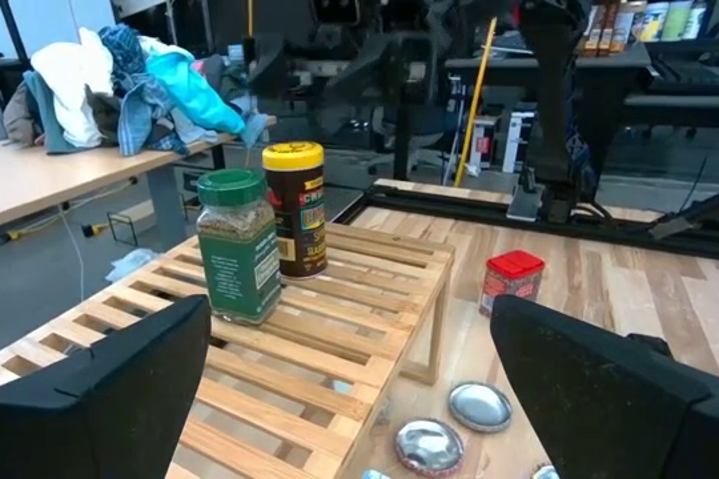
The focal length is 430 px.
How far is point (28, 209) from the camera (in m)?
0.910
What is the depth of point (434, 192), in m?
0.968
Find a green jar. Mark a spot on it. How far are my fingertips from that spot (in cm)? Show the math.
Where the fingertips would meet: pixel (348, 318), depth: about 11.0 cm
Green jar: pixel (235, 225), depth: about 28.2 cm
Ahead = object depth - fingertip depth = 28.2 - 11.0 = 17.2 cm
Right of the fingertips: about -5.8 cm
Down from the fingertips: about -3.1 cm
Distance = sqrt(ahead^2 + right^2 + down^2) = sqrt(17.2^2 + (-5.8)^2 + (-3.1)^2) = 18.4 cm
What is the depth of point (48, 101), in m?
1.250
